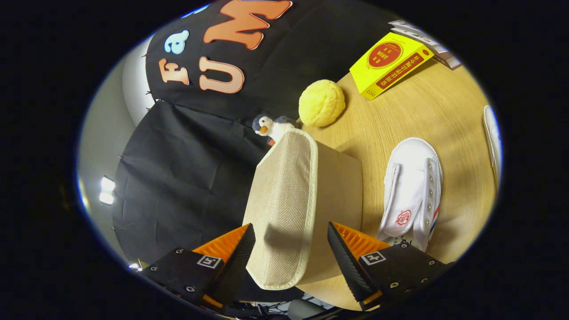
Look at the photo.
the storage box at pixel 337,187 depth (from camera): 0.198 m
point 309,152 depth value: 0.188 m
the toy penguin at pixel 271,127-the yellow ball at pixel 321,103 closer to camera: the yellow ball
measured depth of point 234,171: 1.041 m
depth reading for point 277,218: 0.143 m
point 351,110 observed depth: 0.354 m
point 339,97 observed depth: 0.332 m
depth of point 313,263: 0.133 m
